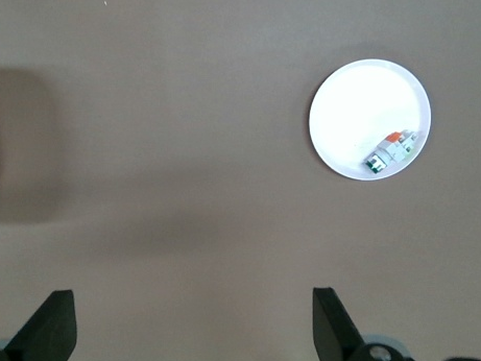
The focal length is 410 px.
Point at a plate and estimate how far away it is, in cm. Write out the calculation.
Location: (371, 98)
Opposite edges: (309, 119), (430, 119)
Size in the image = 430 - 309 = 121 px
True size: about 18.6 cm
Depth = focal length * true size / size in the image = 410 * 18.6 / 121 = 63.0 cm
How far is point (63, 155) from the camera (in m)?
0.653
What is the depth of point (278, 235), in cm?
65.9
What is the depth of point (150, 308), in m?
0.685
